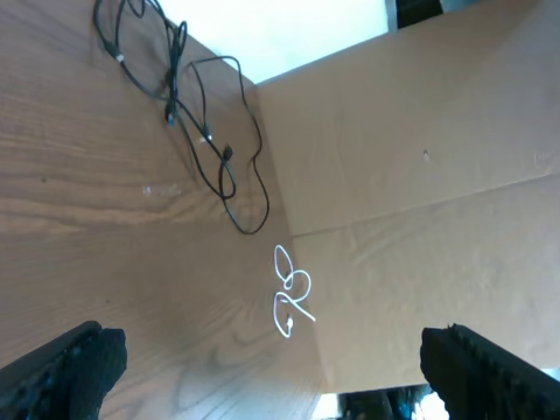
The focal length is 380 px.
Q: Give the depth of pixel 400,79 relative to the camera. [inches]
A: Depth: 34.3 in.
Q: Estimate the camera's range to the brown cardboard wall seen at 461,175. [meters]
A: Approximately 0.842 m.
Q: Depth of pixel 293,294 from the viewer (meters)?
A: It's about 0.886 m away.
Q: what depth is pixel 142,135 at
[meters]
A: Somewhere near 0.497 m.
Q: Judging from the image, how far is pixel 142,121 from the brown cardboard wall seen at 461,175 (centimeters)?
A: About 67.8 cm apart.
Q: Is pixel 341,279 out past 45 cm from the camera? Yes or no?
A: yes
